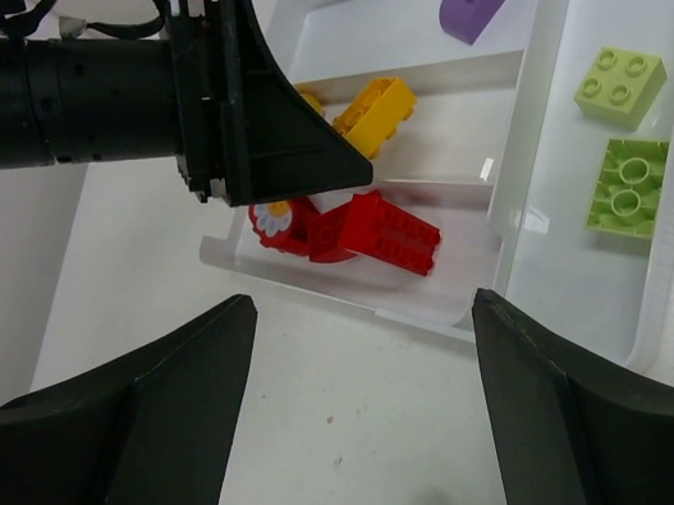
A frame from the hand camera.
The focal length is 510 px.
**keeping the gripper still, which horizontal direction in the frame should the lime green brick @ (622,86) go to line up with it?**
left

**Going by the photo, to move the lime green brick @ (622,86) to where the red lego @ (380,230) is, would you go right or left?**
left

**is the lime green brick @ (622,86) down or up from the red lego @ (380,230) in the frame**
up

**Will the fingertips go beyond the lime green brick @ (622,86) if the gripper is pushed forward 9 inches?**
yes

